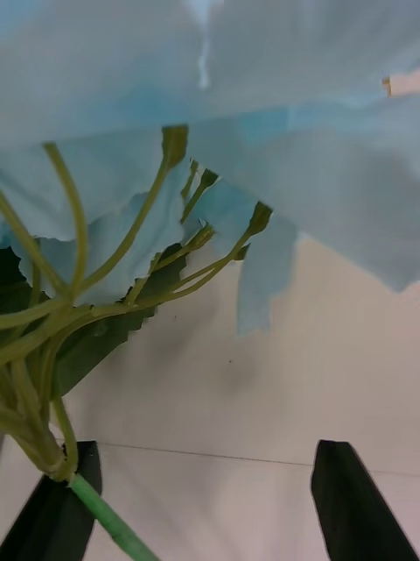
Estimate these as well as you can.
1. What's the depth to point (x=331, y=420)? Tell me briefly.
Point (x=331, y=420) has a depth from the camera of 5.6in.
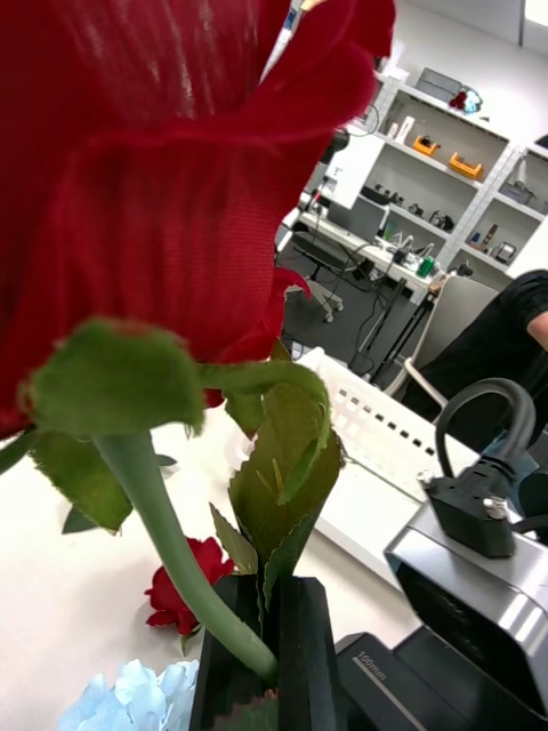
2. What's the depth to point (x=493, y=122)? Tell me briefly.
Point (x=493, y=122) has a depth from the camera of 186.3in.
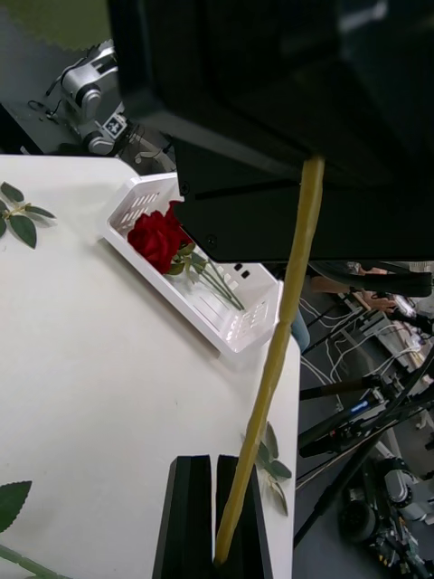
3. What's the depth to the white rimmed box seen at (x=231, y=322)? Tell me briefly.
The white rimmed box seen at (x=231, y=322) has a depth from the camera of 30.2in.
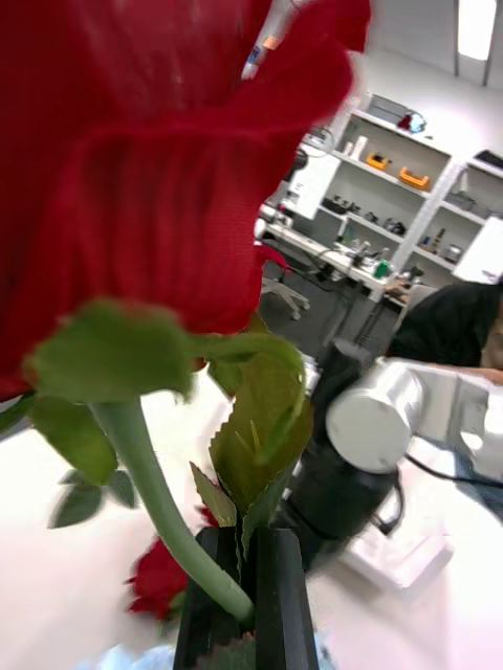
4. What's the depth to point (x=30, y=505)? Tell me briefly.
Point (x=30, y=505) has a depth from the camera of 18.3in.
